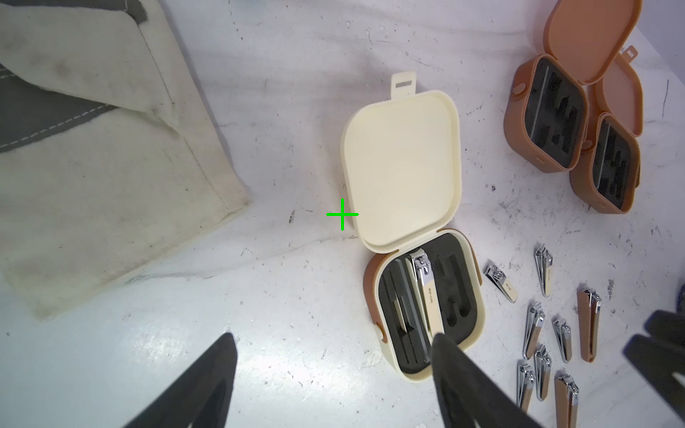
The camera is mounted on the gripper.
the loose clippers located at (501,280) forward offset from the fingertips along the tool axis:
5.2 inches
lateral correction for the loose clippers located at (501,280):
right by 6.7 inches
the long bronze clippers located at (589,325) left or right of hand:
right
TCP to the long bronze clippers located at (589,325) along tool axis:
5.8 inches
